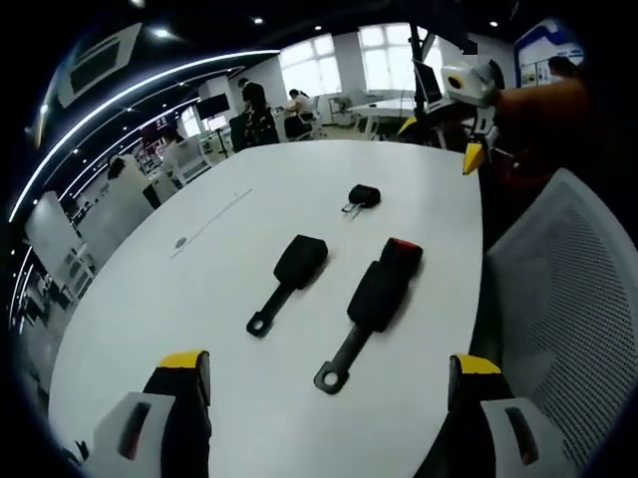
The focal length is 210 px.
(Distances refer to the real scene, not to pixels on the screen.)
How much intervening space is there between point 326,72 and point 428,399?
504.0 cm

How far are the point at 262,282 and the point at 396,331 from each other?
0.194 meters

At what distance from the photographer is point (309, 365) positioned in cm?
20.2

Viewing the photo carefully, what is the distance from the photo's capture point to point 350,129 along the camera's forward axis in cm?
352.6

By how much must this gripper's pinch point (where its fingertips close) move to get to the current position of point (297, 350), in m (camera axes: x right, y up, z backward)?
(-0.038, -0.050, -0.101)

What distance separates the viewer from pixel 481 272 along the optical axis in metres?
0.244

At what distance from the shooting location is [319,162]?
0.579 m

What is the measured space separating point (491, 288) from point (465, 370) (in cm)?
22.1

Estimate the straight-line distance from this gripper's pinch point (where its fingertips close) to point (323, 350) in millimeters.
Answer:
108

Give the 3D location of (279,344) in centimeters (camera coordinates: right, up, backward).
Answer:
(-5.7, -10.6, -22.5)

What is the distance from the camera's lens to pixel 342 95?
137.77 inches

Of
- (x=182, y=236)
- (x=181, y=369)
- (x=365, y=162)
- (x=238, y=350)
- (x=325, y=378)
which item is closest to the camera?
(x=181, y=369)

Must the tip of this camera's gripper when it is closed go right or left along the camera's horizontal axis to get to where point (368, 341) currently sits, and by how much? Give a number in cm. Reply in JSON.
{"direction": "right", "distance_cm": 3.9}

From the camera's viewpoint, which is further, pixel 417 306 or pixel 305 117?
pixel 305 117

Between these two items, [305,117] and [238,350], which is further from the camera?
[305,117]

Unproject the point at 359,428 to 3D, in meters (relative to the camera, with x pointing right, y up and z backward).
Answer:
(0.029, -0.165, -0.146)

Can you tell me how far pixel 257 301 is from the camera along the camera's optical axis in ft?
0.898

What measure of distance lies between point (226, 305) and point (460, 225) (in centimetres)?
38.9

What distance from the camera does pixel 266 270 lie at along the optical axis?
312mm

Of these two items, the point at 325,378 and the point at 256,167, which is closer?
the point at 325,378

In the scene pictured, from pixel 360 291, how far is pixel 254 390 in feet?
0.538

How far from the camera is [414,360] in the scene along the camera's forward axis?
184 mm

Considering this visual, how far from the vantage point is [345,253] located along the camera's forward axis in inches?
12.07

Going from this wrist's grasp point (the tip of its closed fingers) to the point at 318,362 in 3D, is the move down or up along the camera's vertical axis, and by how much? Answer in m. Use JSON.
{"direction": "down", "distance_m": 0.058}

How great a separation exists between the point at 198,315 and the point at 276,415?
19.4cm

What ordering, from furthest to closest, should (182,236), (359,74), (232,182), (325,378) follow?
(359,74) → (232,182) → (182,236) → (325,378)

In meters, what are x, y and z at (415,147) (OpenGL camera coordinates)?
(0.278, 0.338, -0.581)
